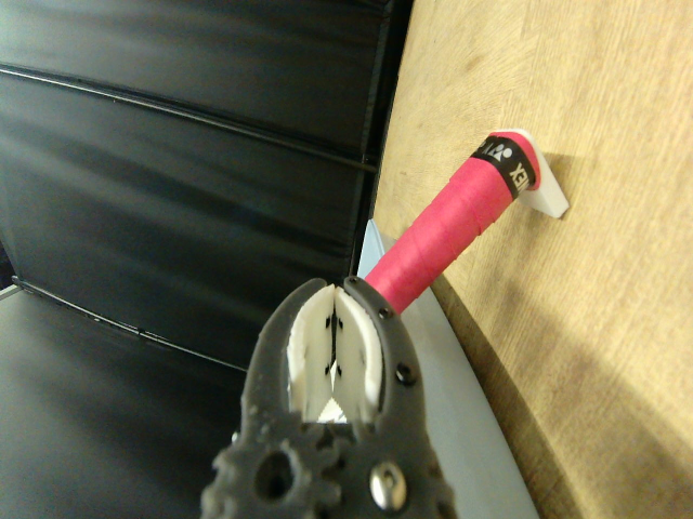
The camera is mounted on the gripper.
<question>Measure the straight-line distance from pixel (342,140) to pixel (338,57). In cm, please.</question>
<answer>~19.1 cm</answer>
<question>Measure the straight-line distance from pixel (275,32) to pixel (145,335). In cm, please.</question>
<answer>~102.3 cm</answer>
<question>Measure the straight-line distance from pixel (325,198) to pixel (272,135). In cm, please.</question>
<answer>~21.6 cm</answer>
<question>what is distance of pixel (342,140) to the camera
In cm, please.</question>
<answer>Approximately 83.2 cm.</answer>
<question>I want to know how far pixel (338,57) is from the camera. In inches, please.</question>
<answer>Roughly 30.5 in from the viewpoint.</answer>
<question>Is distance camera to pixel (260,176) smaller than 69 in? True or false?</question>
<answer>True.</answer>
